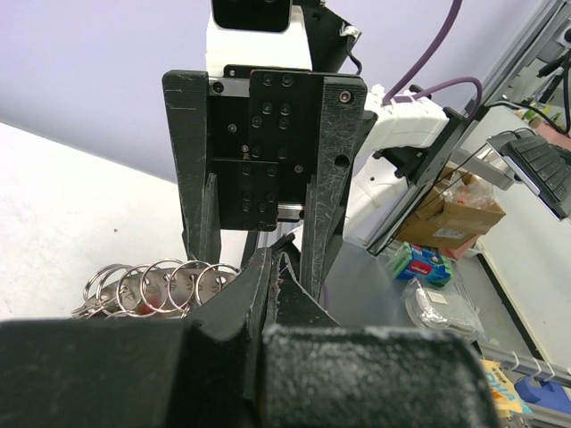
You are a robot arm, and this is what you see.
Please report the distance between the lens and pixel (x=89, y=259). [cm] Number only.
56.8
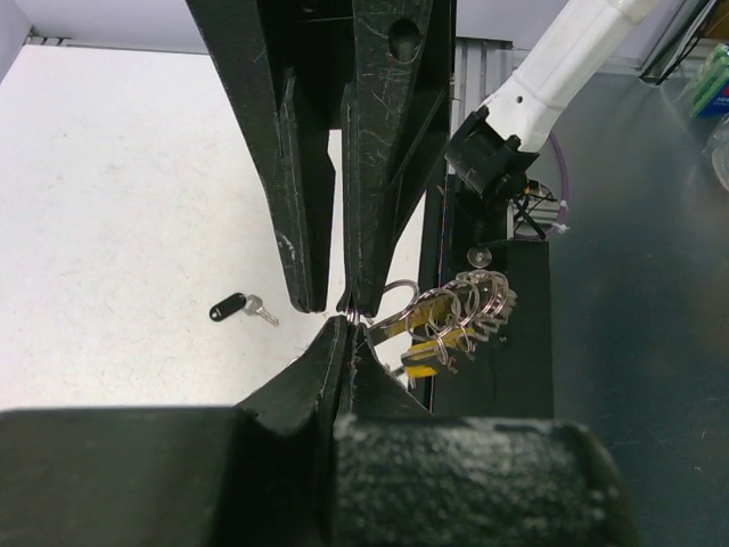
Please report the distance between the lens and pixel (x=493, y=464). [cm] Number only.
3.1
